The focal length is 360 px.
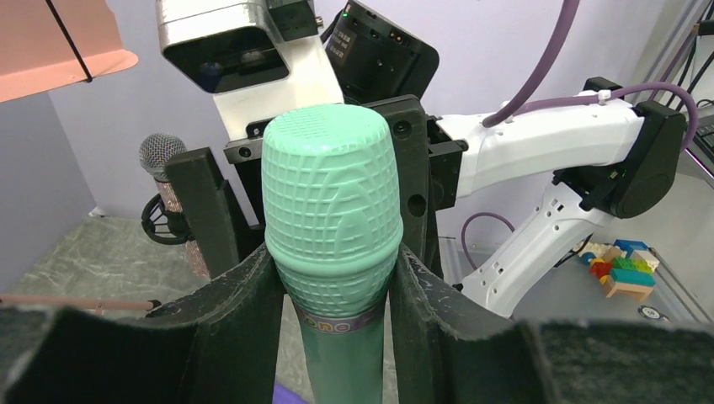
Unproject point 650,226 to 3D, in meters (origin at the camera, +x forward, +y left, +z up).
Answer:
(0.866, -0.709, -0.054)

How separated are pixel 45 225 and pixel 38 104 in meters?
0.219

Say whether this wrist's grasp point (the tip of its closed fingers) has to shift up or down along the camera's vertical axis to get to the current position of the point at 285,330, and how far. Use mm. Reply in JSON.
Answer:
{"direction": "down", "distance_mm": 191}

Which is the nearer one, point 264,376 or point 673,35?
point 264,376

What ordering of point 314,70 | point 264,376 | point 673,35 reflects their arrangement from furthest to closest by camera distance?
point 673,35 → point 314,70 → point 264,376

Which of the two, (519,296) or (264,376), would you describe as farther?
(519,296)

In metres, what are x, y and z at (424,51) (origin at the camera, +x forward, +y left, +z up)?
(0.226, -0.043, 0.095)

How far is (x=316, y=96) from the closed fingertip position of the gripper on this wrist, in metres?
0.075

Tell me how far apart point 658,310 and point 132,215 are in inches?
44.02

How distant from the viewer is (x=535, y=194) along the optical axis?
728 millimetres

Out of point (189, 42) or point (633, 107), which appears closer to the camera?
point (189, 42)

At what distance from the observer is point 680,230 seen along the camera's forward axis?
868mm

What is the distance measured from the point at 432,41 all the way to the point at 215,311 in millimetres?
580

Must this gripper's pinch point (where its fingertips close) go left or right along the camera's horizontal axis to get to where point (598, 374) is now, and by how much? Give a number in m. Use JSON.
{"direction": "right", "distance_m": 0.027}

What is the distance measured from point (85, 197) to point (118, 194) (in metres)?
0.063

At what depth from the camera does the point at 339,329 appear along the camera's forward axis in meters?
0.127

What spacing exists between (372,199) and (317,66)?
0.096 m

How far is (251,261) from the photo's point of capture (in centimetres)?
11.4

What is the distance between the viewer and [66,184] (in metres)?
0.713

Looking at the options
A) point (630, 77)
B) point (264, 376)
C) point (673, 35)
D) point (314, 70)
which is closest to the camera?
point (264, 376)

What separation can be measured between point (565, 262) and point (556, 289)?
9.6cm

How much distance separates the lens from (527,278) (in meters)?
0.436

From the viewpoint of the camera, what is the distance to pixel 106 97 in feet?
2.131

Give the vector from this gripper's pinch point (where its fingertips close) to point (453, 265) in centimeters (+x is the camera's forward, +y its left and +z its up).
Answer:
(60.2, -20.7, -10.9)

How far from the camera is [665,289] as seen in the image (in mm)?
751

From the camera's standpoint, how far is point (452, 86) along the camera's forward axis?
0.604 meters

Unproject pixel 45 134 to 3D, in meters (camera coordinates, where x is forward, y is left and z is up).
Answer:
(0.653, 0.565, 0.127)
